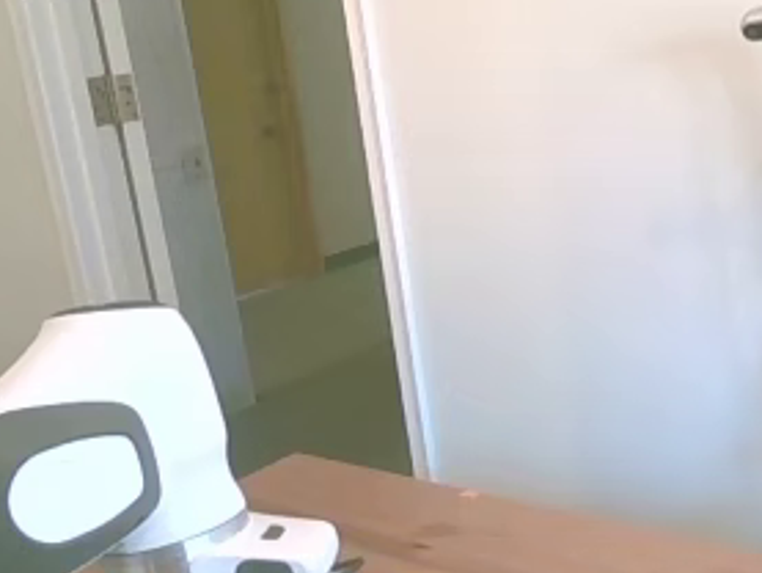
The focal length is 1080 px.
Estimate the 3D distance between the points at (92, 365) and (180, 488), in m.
0.082
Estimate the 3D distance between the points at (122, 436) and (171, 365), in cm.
5.6
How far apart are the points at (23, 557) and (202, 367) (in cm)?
14.4
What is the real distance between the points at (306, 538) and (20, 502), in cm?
16.6
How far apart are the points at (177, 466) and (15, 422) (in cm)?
9.5
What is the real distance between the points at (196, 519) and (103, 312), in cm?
12.1
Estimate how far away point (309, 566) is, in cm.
58.1
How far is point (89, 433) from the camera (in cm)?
52.1
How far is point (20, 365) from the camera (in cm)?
55.3
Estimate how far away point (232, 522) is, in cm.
59.7
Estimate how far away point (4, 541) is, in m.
0.493
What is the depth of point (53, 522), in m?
0.507
